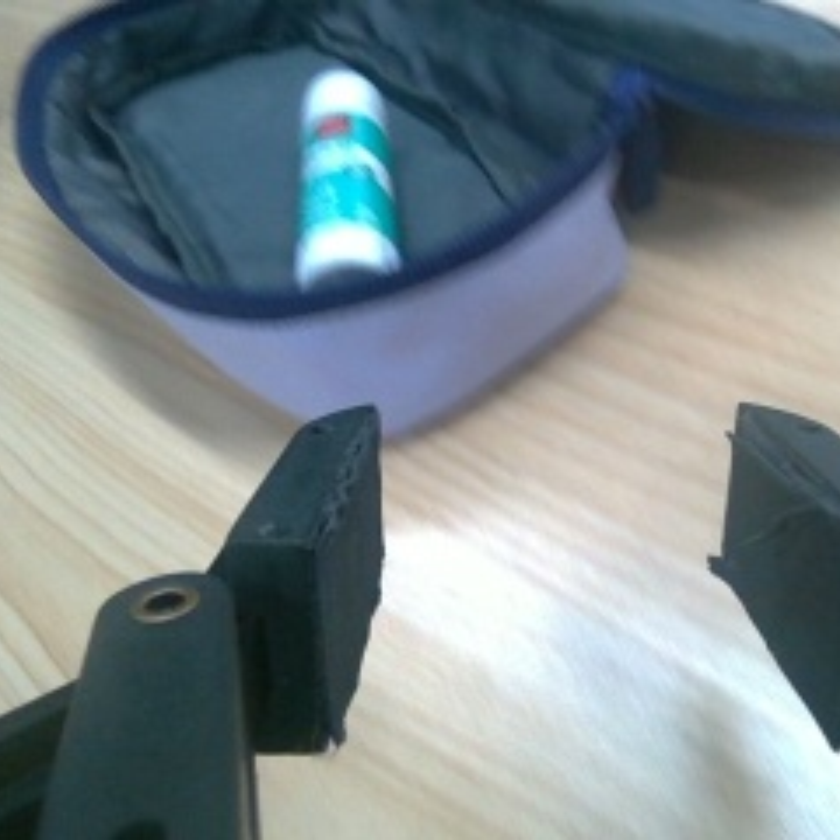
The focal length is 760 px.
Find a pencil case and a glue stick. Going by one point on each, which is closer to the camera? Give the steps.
Pencil case: pixel (526, 82), depth ~ 22.5 cm
Glue stick: pixel (348, 215), depth ~ 18.7 cm
Comparison: 18.7 < 22.5
Answer: glue stick
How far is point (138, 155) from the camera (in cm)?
25.8
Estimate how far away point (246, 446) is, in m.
0.184
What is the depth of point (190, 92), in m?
0.287
